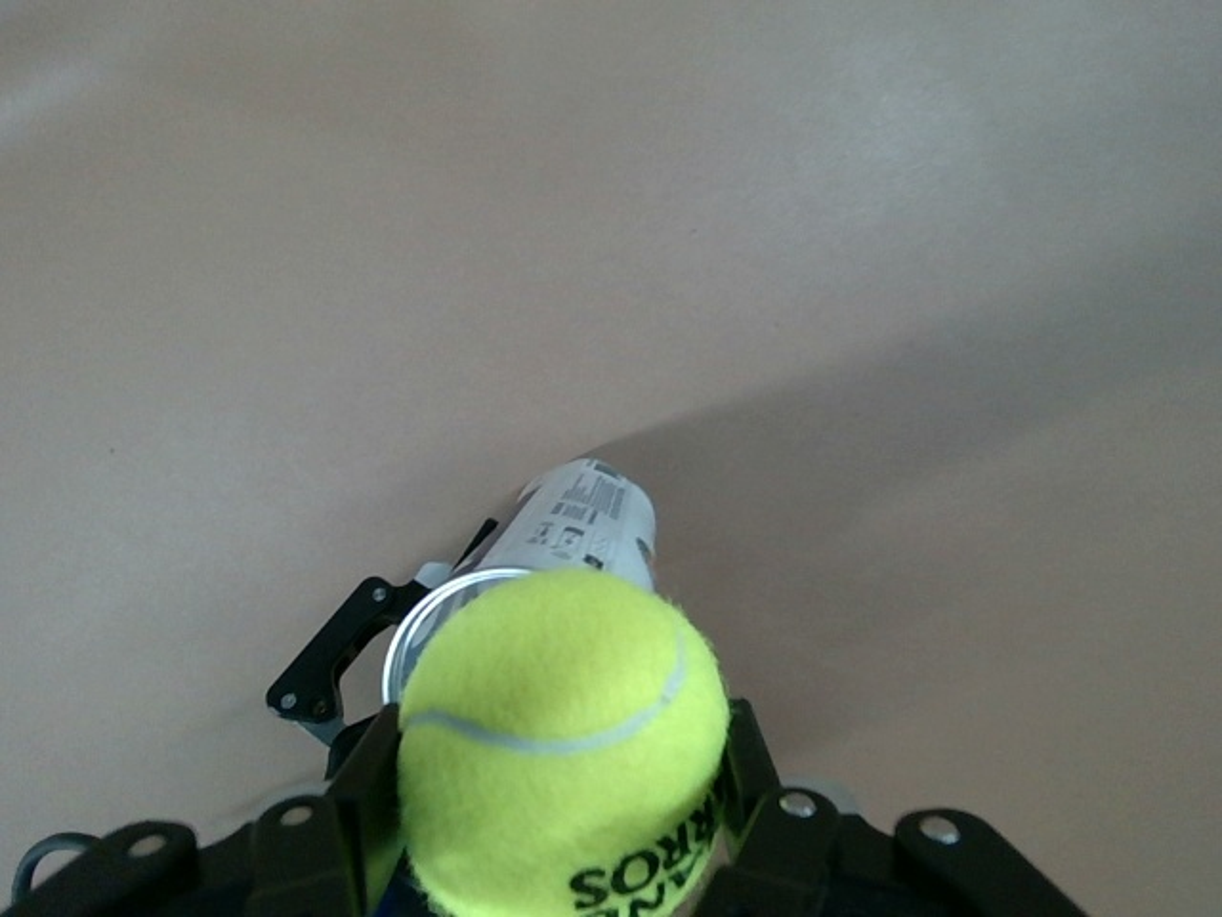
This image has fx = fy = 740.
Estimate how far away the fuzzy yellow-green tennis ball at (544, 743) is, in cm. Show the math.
True size ≈ 5.8 cm
Edge pixels: (401, 743), (724, 743)
Apparent size = 724 - 401 = 323 px
Depth = focal length * true size / apparent size = 740 * 5.8 / 323 = 13.3 cm
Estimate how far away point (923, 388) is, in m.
0.385
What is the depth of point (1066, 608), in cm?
40.1
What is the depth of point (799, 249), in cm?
37.6
